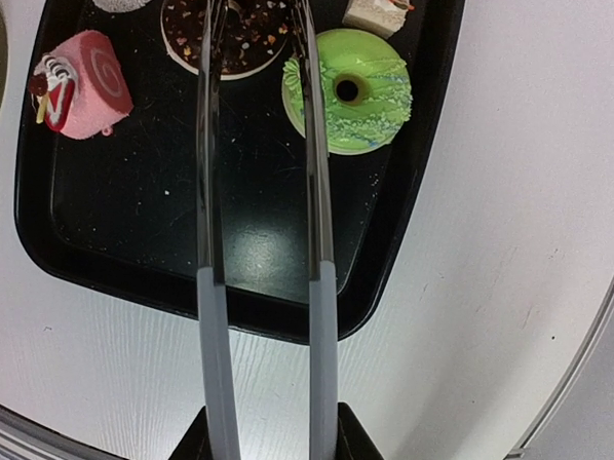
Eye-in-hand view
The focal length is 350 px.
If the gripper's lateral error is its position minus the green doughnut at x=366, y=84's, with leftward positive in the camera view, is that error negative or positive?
Positive.
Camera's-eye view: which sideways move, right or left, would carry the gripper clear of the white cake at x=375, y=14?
Left.
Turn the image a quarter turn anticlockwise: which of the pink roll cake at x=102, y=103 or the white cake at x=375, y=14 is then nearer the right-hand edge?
The pink roll cake.
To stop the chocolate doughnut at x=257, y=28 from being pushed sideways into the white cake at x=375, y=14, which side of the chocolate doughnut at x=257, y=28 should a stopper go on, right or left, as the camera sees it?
Right.
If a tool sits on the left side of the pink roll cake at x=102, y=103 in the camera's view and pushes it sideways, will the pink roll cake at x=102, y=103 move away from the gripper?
No.
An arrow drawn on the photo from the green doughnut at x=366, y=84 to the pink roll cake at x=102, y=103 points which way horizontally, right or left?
Left.
